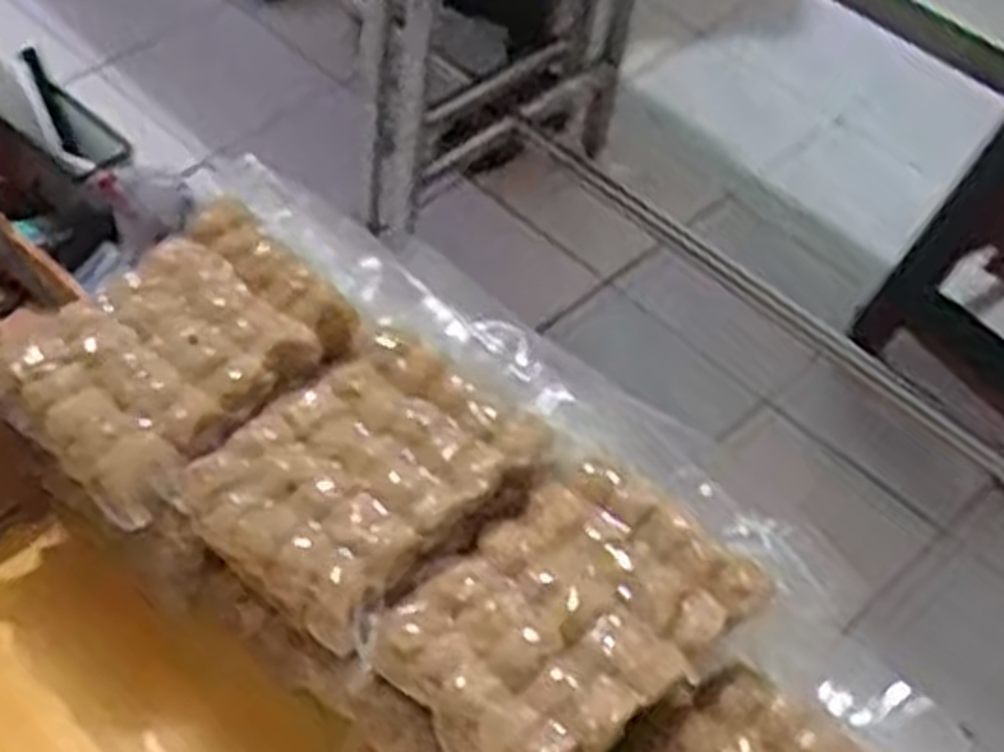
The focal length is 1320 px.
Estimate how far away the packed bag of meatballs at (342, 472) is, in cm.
71.4
